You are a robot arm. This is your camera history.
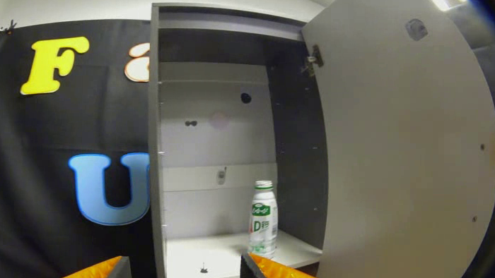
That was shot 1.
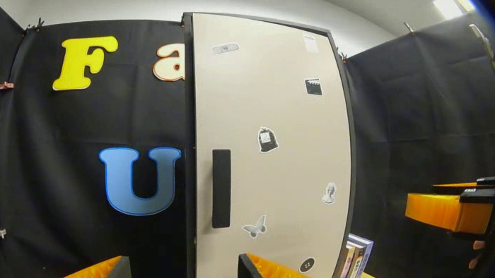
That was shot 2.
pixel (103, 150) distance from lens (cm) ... 70.8
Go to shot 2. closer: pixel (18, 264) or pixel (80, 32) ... pixel (18, 264)
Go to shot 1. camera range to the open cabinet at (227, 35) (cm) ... 50.3
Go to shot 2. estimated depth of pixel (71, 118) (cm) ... 67.3
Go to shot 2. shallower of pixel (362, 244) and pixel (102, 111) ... pixel (362, 244)
